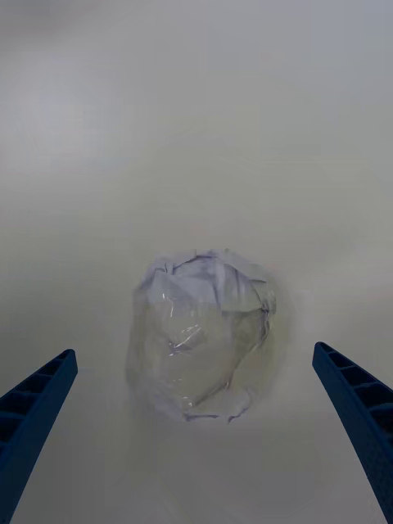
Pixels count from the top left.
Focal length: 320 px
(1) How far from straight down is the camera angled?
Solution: 17 deg
